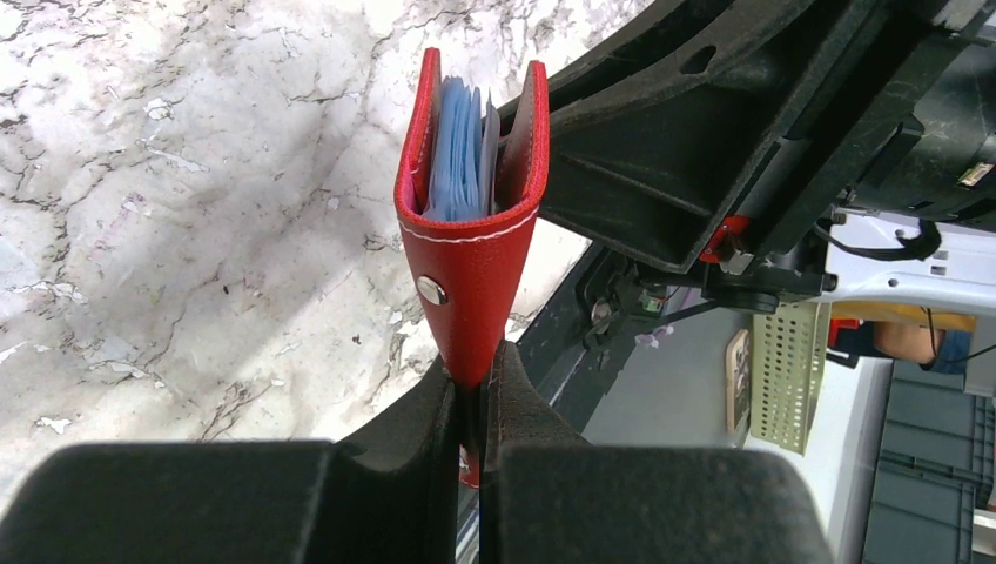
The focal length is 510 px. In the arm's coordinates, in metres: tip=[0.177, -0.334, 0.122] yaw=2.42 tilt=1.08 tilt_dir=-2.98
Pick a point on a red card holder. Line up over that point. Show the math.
Red card holder: at (465, 253)
Where the gripper would land: (288, 311)
Offset right in the image: about -0.044 m, after correcting for the viewing angle (in raw pixels, the point is right of the landing spot)
Offset up in the image: about 0.032 m
Image right, in the arm's axes = (cos(yaw), sin(yaw)) = (cos(2.42), sin(2.42)) = (-0.751, 0.661)
Image up, in the arm's axes = (-sin(yaw), cos(yaw)) = (-0.661, -0.751)
Move = offset right * image right + offset up * image up = -0.044 * (-0.751, 0.661) + 0.032 * (-0.661, -0.751) = (0.012, -0.053) m
New position = tip + move = (0.177, -0.334) + (0.012, -0.053) = (0.189, -0.387) m
Distance to move = sqrt(0.012^2 + (-0.053)^2) = 0.054 m
Lined up before moving (within 0.02 m)? 0.054 >= 0.02, so no
